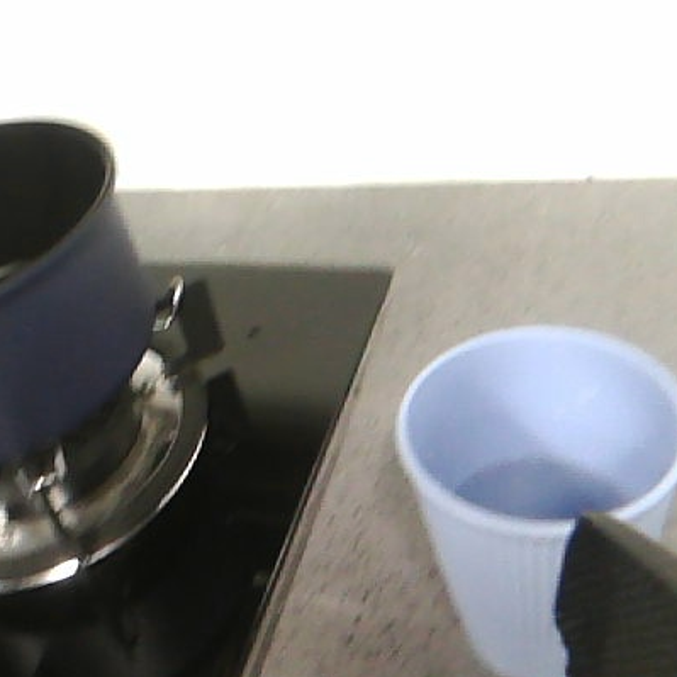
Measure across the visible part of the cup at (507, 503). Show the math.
Actual size ≈ 10.1 cm
Endpoints: (449, 594), (613, 338)
Size in pixels = √((613 - 449)² + (594 - 338)²) = 304 px
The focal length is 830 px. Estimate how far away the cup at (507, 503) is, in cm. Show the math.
Depth = focal length × actual size / size in pixels = 830 × 10.1 / 304 = 27.6 cm
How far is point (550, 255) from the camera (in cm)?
47.8
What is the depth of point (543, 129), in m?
0.518
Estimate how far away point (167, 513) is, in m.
0.391
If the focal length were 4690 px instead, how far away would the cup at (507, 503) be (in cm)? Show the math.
Depth = focal length × actual size / size in pixels = 4690 × 10.1 / 304 = 155.8 cm
